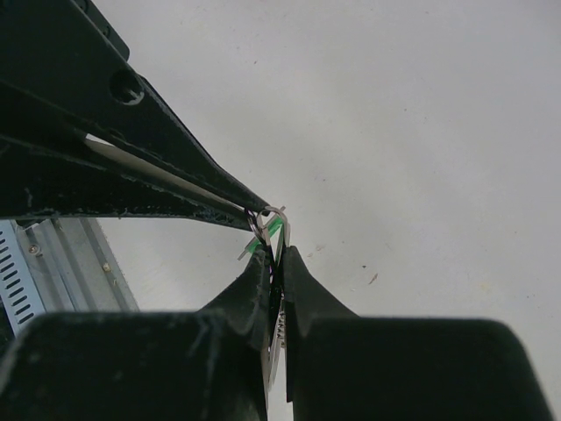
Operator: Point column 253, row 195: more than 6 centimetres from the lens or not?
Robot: yes
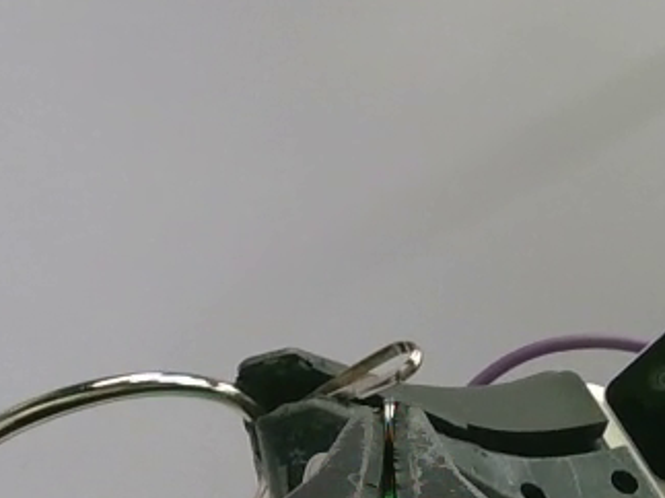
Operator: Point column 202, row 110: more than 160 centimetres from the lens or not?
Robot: no
